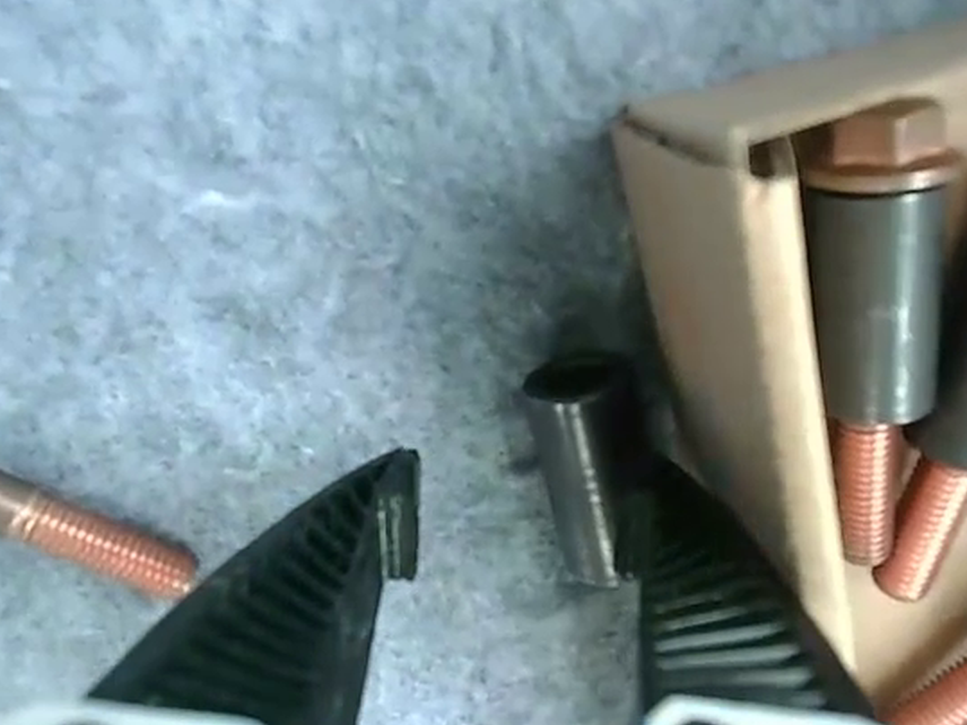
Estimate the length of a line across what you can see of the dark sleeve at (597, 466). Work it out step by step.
Actual size ~ 1.6 cm
Endpoints: (546, 480), (652, 453)
Size in the image = sqrt((652 - 546)**2 + (480 - 453)**2) = 109 px
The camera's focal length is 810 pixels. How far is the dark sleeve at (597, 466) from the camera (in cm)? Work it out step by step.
Depth = focal length * actual size / size in the image = 810 * 1.6 / 109 = 11.9 cm
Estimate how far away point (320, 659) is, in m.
0.08
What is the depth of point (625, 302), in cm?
11.5
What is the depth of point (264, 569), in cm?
9.4
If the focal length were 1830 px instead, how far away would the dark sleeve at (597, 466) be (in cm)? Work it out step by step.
Depth = focal length * actual size / size in the image = 1830 * 1.6 / 109 = 26.9 cm
